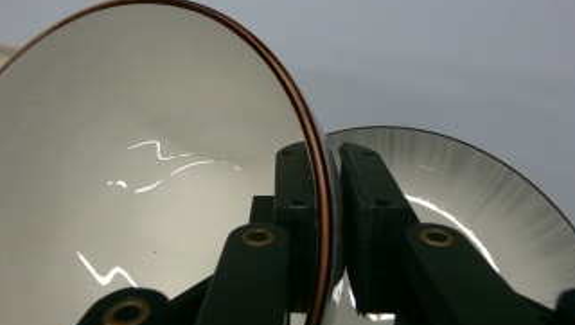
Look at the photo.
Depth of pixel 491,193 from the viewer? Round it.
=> Roughly 0.19 metres.
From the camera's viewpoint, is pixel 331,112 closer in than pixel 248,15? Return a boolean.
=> true
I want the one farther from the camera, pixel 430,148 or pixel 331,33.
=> That would be pixel 331,33.
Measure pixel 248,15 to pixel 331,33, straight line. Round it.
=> Roughly 0.07 metres.
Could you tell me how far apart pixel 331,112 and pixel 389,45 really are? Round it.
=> About 0.07 metres apart.
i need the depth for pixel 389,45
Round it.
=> Approximately 0.27 metres.
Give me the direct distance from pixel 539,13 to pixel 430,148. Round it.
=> Approximately 0.14 metres.
